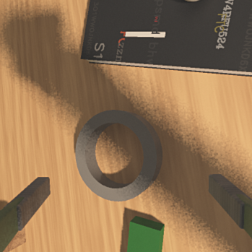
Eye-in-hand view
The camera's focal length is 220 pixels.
approach-axis distance from fingertips to the book seen at (200, 28): 4 inches
in-plane offset from the gripper's centerline to the book seen at (200, 28): 3 inches to the right, then 5 inches up
the roll of tape seen at (92, 167) left or right of hand: left
